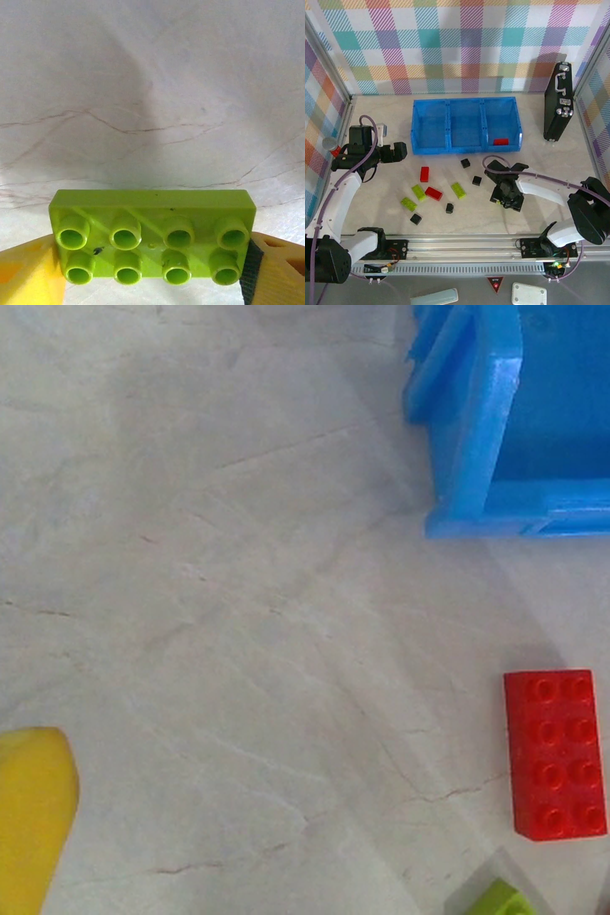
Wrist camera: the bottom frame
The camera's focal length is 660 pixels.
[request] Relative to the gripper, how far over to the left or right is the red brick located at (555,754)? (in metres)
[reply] 0.061 right
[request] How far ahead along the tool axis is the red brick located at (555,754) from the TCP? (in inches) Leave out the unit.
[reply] 4.8
